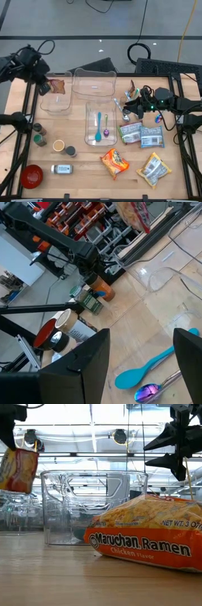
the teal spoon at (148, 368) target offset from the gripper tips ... 0.034 m to the right; 0.169 m down; 0.170 m forward
